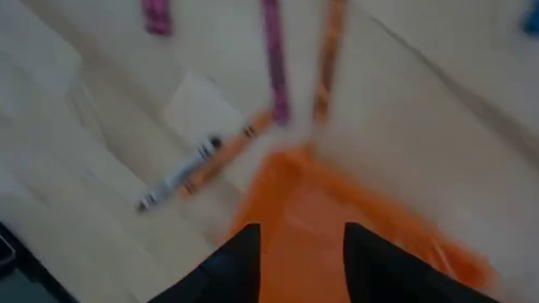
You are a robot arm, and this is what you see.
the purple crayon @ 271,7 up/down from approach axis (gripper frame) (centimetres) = up by 8
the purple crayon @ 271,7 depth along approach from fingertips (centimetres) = 13
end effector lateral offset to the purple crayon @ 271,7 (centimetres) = left by 1
